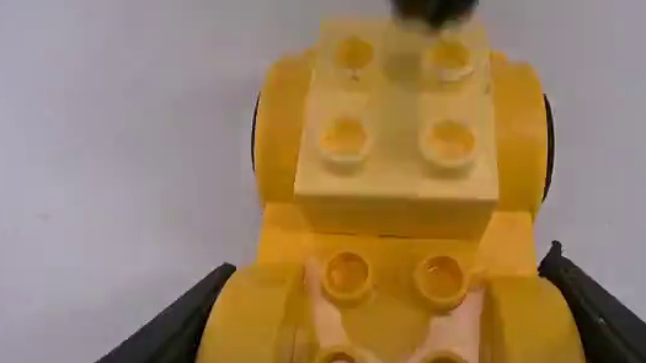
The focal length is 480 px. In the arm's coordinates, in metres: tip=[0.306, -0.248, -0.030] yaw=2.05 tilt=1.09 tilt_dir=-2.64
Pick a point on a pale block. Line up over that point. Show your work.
Pale block: pixel (399, 181)
Where the gripper would land: (392, 287)
Gap right in the image: about 0.003 m
Gap up in the image: about 0.008 m
Image right, in the arm's axes = (cos(yaw), sin(yaw)) = (cos(2.05), sin(2.05)) = (-0.461, 0.887)
Image up, in the arm's axes = (-sin(yaw), cos(yaw)) = (-0.887, -0.461)
Move = gap right * image right + gap up * image up = 0.003 * (-0.461, 0.887) + 0.008 * (-0.887, -0.461) = (-0.008, -0.001) m
Target = tip + move = (0.306, -0.248) + (-0.008, -0.001) = (0.298, -0.249) m
Length of the move = sqrt((-0.008)^2 + (-0.001)^2) = 0.008 m
Lined up to begin with (within 0.02 m)? 0.008 < 0.02, so yes
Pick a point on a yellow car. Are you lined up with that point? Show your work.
Yellow car: pixel (396, 235)
Where the gripper would land: (392, 287)
Gap right in the image: about 0.002 m
Gap up in the image: about 0.004 m
Image right, in the arm's axes = (cos(yaw), sin(yaw)) = (cos(2.05), sin(2.05)) = (-0.461, 0.887)
Image up, in the arm's axes = (-sin(yaw), cos(yaw)) = (-0.887, -0.461)
Move = gap right * image right + gap up * image up = 0.002 * (-0.461, 0.887) + 0.004 * (-0.887, -0.461) = (-0.004, 0.000) m
Target = tip + move = (0.306, -0.248) + (-0.004, 0.000) = (0.302, -0.248) m
Length of the move = sqrt((-0.004)^2 + 0.000^2) = 0.004 m
Lined up (within 0.02 m)? 0.004 < 0.02, so yes
